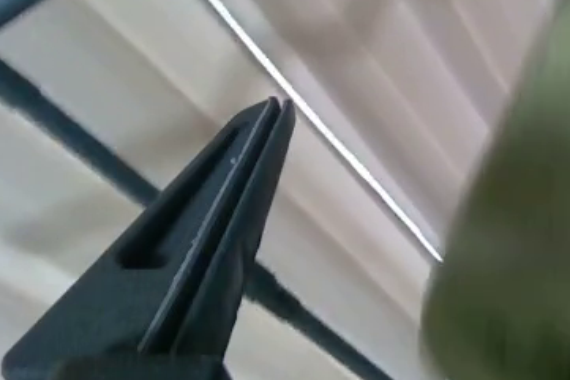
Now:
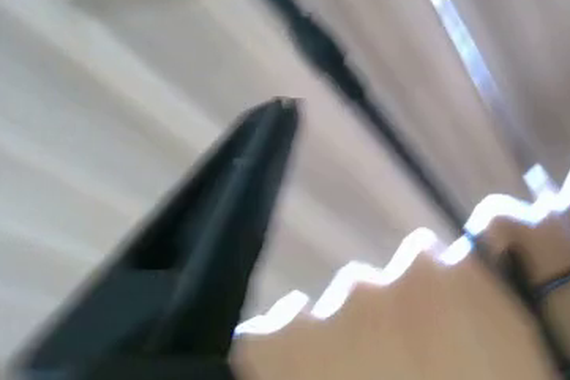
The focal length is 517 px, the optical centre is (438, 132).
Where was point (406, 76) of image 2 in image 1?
[349, 260]
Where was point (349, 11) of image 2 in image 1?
[287, 213]
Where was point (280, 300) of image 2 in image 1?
out of view
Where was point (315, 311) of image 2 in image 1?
out of view
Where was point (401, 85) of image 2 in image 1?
[346, 269]
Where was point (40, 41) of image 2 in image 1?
out of view
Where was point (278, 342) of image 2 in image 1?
out of view
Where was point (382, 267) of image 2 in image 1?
out of view
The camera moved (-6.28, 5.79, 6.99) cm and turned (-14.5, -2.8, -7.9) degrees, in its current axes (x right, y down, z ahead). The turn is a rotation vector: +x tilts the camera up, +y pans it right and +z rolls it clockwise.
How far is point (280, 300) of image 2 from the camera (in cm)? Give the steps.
In image 1: out of view, so can't triangulate
Estimated depth ≈ 109.0 cm
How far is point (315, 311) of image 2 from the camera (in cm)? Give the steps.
In image 1: out of view, so can't triangulate
Estimated depth ≈ 115.8 cm
